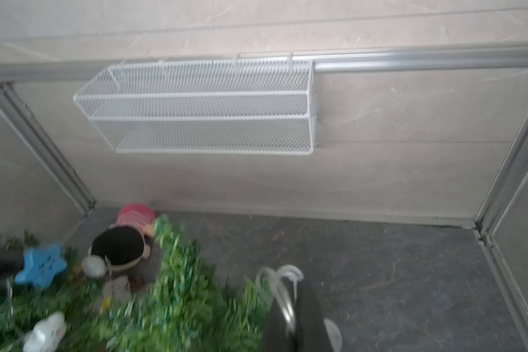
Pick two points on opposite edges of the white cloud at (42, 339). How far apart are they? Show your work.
True size ≈ 4.0 cm
Edge pixels: (31, 330), (55, 350)
Size in pixels = √((55 - 31)² + (350 - 330)²) = 31 px
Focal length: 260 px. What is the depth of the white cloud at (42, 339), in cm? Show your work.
Depth = focal length · true size / size in pixels = 260 · 4.0 / 31 = 33.5 cm
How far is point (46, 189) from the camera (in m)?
0.751
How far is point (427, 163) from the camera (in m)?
0.593
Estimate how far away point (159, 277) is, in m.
0.217
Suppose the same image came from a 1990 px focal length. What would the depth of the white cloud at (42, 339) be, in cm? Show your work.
Depth = focal length · true size / size in pixels = 1990 · 4.0 / 31 = 256.8 cm
